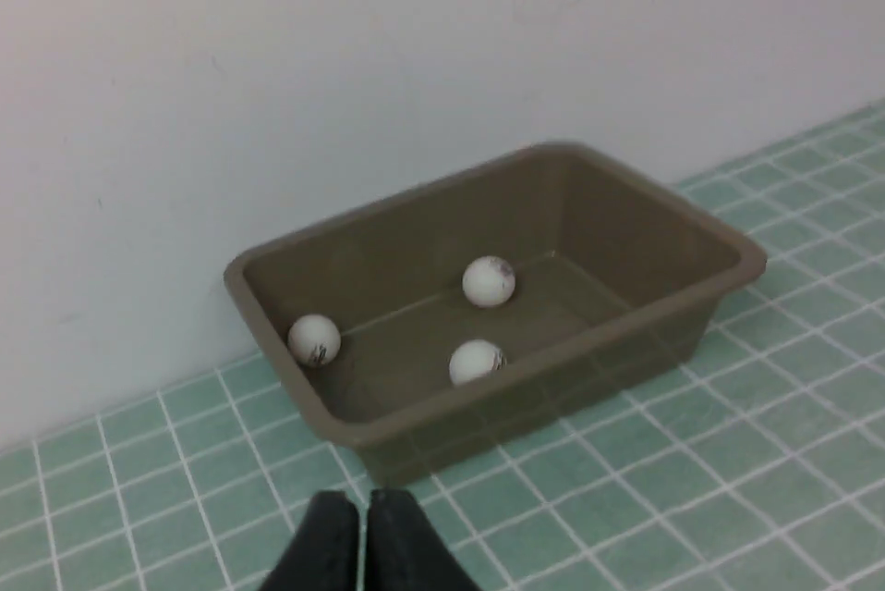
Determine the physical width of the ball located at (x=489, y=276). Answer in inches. About 1.6 inches.
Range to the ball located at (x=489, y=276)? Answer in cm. Around 64.0 centimetres.
